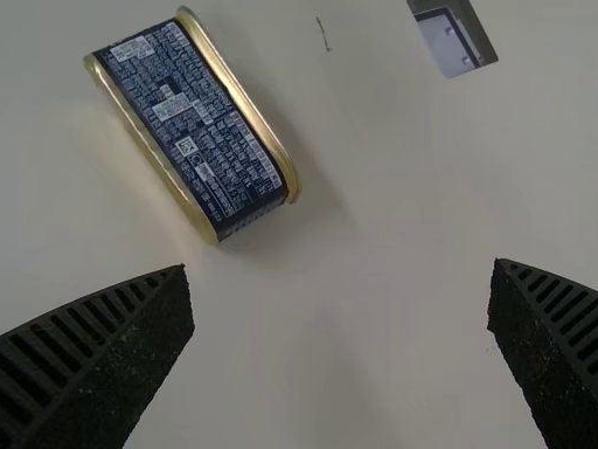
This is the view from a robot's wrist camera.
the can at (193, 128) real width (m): 0.052
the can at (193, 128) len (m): 0.093
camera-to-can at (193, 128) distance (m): 0.199
